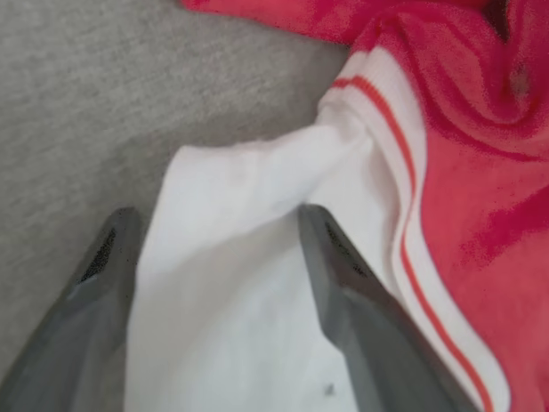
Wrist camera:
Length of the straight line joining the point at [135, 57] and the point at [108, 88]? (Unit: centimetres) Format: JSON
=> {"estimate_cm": 1.0}
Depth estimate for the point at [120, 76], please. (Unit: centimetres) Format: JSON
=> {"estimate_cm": 9.7}
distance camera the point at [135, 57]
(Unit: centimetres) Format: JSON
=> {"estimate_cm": 9.9}
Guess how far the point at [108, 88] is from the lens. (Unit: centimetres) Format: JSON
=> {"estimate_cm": 9.6}
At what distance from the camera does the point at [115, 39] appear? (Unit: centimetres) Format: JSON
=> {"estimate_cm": 9.6}
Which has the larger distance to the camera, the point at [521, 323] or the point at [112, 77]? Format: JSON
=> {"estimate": "point at [521, 323]"}
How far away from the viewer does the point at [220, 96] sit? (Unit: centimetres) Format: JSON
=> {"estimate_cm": 10.8}
